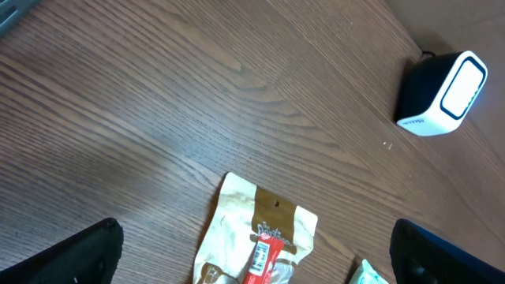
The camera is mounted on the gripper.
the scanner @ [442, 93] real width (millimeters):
106
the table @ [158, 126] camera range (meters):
0.25
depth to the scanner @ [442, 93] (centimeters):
37
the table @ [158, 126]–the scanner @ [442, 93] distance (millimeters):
394
